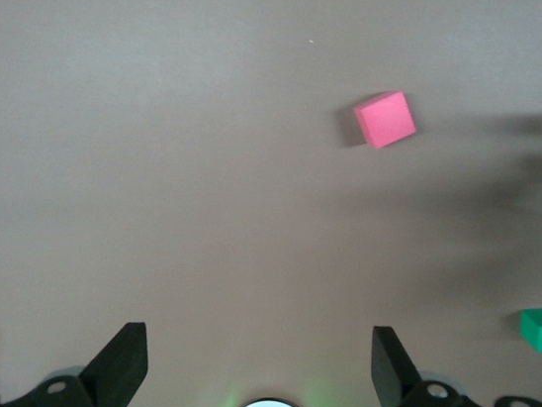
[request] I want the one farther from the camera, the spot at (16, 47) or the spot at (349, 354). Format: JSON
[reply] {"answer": "spot at (349, 354)"}
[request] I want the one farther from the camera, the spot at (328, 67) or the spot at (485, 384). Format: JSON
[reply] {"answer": "spot at (485, 384)"}
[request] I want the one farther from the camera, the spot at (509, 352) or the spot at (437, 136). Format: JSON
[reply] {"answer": "spot at (509, 352)"}
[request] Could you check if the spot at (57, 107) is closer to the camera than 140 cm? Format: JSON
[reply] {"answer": true}
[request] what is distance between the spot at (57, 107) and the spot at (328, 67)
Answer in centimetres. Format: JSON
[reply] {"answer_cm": 41.5}
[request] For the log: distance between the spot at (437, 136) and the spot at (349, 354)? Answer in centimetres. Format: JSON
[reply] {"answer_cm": 41.1}
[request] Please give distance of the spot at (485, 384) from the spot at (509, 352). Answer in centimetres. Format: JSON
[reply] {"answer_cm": 8.0}
